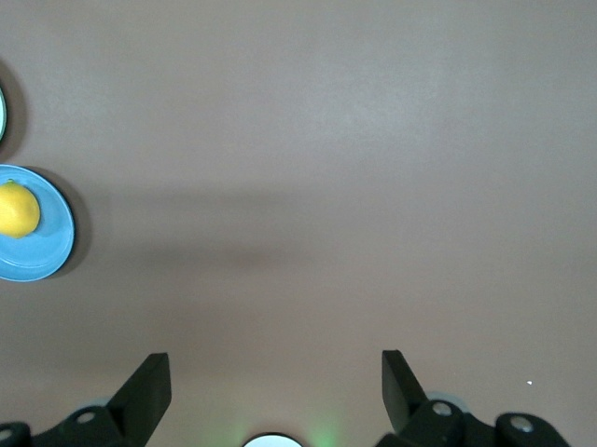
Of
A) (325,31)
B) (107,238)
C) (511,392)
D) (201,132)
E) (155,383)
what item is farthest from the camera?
(511,392)

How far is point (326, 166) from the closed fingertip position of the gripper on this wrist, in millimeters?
450

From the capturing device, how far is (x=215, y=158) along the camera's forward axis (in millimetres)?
585

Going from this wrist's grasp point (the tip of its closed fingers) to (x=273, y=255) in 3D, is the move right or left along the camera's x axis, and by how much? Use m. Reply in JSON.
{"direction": "left", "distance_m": 0.035}

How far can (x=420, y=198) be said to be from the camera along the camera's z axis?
59.1 cm

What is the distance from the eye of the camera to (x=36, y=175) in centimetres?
57.9

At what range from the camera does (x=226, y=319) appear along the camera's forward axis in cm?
64.7

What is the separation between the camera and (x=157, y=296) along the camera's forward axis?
64.1cm

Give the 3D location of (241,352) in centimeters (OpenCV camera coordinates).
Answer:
(-11.0, 23.5, 66.1)

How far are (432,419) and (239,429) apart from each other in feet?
2.32

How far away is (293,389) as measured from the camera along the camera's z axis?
2.216 ft

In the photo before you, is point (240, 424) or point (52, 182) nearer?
point (52, 182)

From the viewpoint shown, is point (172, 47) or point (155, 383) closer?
point (155, 383)

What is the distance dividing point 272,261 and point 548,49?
53.8 cm

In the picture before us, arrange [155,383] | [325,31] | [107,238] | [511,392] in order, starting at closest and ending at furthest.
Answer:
1. [155,383]
2. [325,31]
3. [107,238]
4. [511,392]

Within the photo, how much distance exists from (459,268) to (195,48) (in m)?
0.56

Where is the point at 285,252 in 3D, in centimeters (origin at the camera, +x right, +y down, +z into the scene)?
(-2.5, 4.8, 61.7)

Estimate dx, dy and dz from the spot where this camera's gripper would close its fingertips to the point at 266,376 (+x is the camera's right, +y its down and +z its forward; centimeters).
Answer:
(-5.4, 22.4, 50.7)

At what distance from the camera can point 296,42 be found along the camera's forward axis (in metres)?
0.54

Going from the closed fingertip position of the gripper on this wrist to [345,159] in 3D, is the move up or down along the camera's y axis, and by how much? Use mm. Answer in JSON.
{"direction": "up", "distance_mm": 165}

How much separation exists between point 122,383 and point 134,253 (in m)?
0.26

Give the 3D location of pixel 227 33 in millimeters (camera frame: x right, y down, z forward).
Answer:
(-112, -291, 543)

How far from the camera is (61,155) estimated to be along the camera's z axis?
590 mm

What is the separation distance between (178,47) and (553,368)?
2.781 ft

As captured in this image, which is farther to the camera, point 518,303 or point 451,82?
point 518,303

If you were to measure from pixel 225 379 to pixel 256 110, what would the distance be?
1.603 ft

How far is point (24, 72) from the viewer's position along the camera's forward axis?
56.3cm
